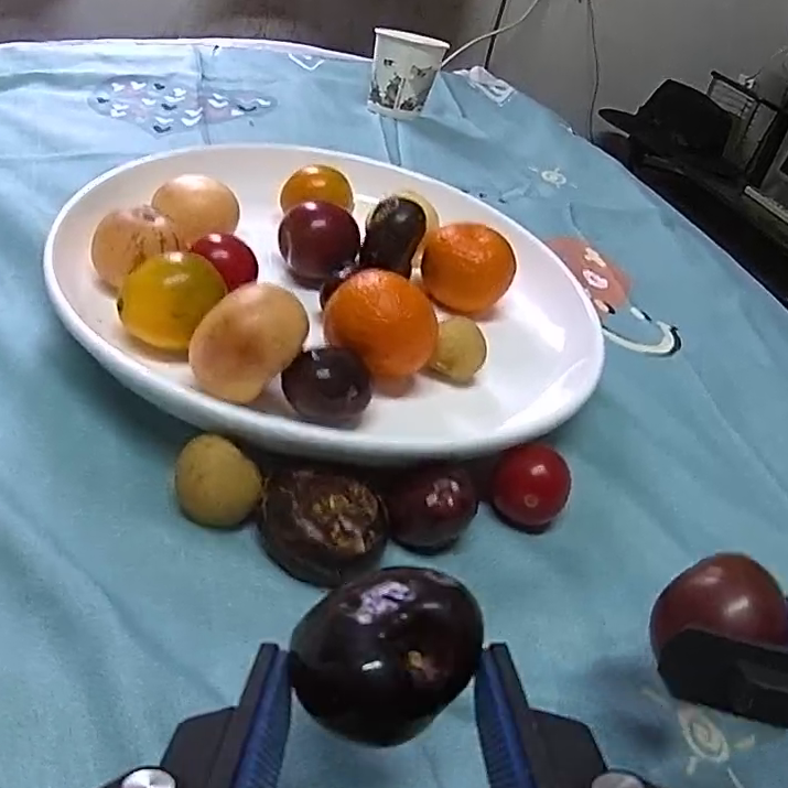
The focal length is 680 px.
1. In the photo, does the yellowish fruit at (x=218, y=479) lie right or left of the red tomato at (x=529, y=485)?
Left.
2. If someone dragged the paper cup to the dark plum, would that drag bring the object closer to the camera or farther from it?
Closer.
3. Someone wants to drag the paper cup to the red tomato at (x=529, y=485). Do they drag it right or left in the picture?
Right.
4. To place the paper cup at the dark purple fruit at (x=385, y=655), would a person move it down or up in the picture?
Down.
5. Which is it in the photo: is the dark plum to the left or to the right of the yellowish fruit at (x=218, y=479)?
Right.
6. Is the dark purple fruit at (x=385, y=655) thinner than 1.6 centimetres across? Answer yes or no.
No.
7. Against the white oval plate at (x=524, y=390) as a reference, what is the depth of the dark purple fruit at (x=385, y=655) relative to the camera? Answer farther or closer.
Closer.
8. Hey, can you tell me if the dark cut fruit at (x=326, y=522) is narrower than 10 centimetres? Answer yes or no.
Yes.
